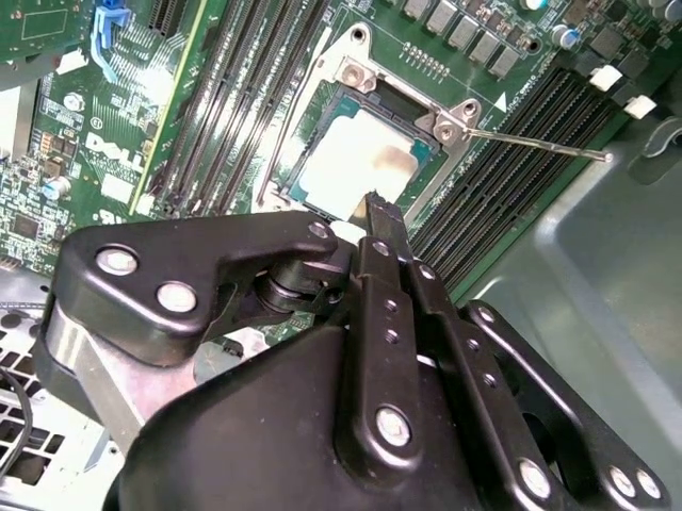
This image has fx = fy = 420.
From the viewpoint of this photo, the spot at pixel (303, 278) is 11.0 cm away.
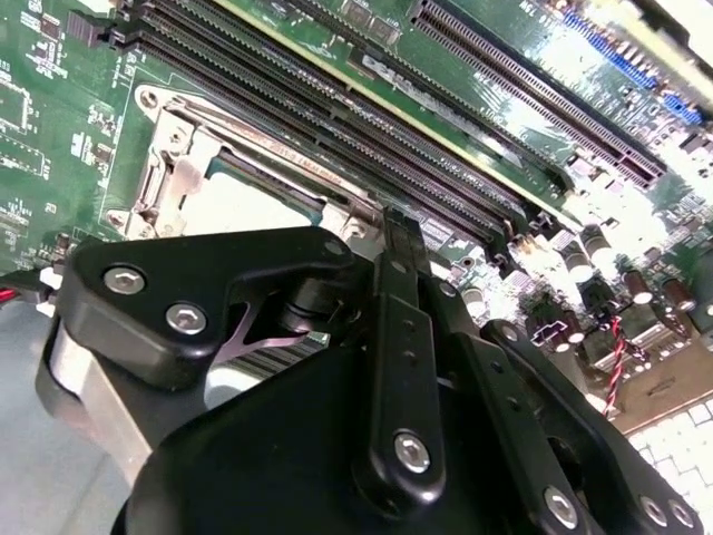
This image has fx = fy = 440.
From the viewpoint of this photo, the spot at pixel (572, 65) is 12.4 cm away.
